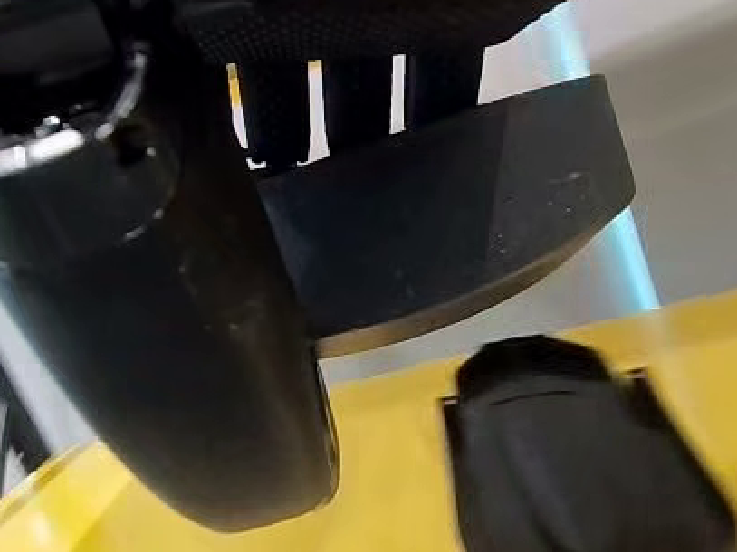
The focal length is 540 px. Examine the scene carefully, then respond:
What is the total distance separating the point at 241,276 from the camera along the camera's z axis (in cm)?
6.5

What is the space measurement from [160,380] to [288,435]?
0.02m

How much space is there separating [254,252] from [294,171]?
1.21 inches

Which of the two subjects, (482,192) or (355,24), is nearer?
(355,24)

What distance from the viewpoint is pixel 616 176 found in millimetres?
107

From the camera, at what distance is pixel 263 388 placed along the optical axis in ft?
0.23

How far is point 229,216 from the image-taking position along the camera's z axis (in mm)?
63

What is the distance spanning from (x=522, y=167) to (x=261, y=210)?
0.05 meters

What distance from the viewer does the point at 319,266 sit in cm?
9.1

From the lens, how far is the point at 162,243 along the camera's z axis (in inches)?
2.24

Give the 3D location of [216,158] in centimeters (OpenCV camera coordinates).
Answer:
(-1.8, -1.4, 6.2)

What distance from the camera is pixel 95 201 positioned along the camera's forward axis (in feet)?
0.17

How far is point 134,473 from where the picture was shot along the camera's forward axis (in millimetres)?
76

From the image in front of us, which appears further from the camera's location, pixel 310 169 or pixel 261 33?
pixel 310 169

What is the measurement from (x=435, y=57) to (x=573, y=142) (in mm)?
30

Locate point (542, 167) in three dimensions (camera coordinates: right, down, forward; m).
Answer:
(0.031, -0.020, 0.101)

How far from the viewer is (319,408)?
0.274ft

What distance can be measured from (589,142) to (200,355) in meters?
0.08

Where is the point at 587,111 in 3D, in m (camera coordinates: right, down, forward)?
(0.040, -0.031, 0.107)
